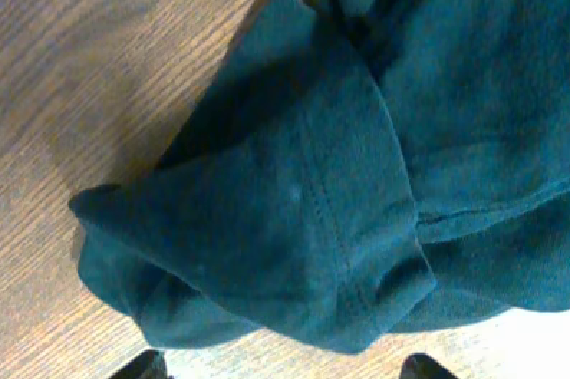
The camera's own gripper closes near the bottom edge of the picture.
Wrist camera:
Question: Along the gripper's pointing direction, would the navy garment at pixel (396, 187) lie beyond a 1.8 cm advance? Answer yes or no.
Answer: Yes.

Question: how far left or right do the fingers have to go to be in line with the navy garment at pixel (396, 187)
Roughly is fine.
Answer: For the navy garment at pixel (396, 187): 3 cm right.

